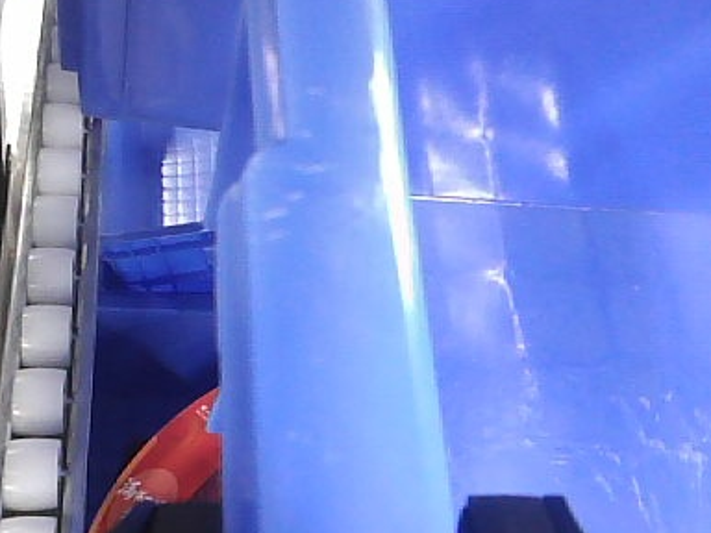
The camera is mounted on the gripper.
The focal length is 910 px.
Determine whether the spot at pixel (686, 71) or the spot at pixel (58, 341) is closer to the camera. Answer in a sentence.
Weighing the spot at pixel (686, 71) against the spot at pixel (58, 341) for camera distance, the nearer is the spot at pixel (686, 71).

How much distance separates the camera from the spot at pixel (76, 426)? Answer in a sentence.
From where the picture was taken, the spot at pixel (76, 426) is about 42.6 cm away.

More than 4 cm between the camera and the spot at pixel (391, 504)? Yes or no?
Yes

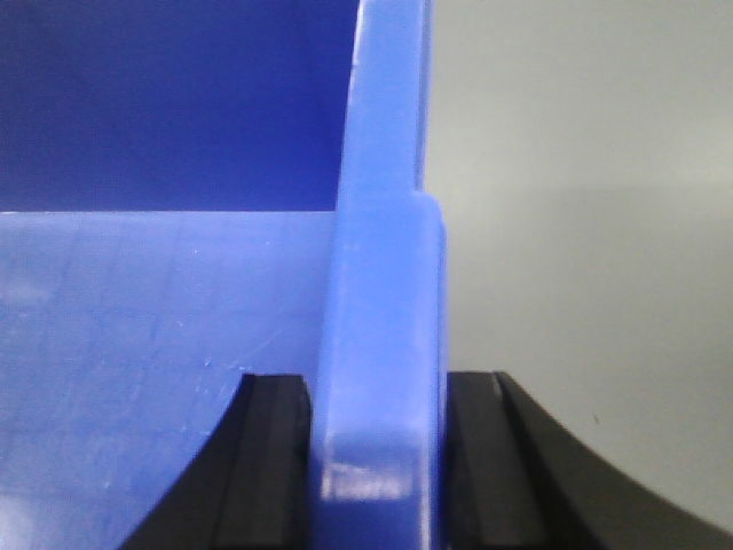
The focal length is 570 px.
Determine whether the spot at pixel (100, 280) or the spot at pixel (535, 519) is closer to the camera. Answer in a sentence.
Weighing the spot at pixel (100, 280) against the spot at pixel (535, 519) for camera distance, the nearer is the spot at pixel (535, 519).

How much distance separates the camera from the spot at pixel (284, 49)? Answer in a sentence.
From where the picture was taken, the spot at pixel (284, 49) is about 21.3 cm away.

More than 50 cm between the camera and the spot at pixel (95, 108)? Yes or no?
No

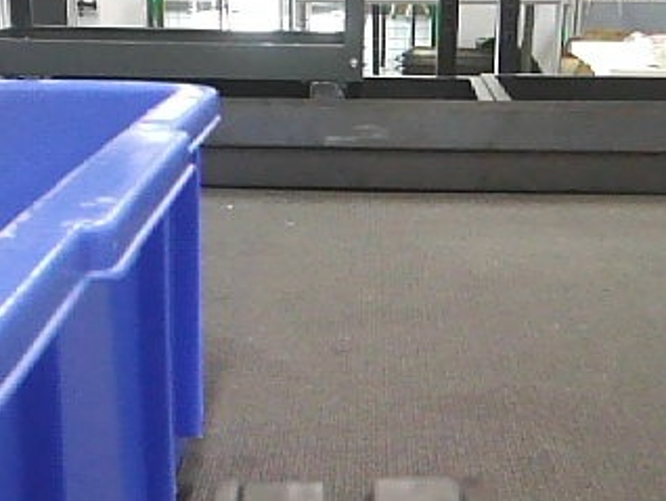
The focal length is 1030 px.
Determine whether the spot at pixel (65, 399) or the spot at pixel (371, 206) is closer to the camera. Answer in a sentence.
Weighing the spot at pixel (65, 399) against the spot at pixel (371, 206) for camera distance, the nearer is the spot at pixel (65, 399).

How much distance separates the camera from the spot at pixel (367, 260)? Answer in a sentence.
From where the picture was taken, the spot at pixel (367, 260) is about 76.7 cm away.

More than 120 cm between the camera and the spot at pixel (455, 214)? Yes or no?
No

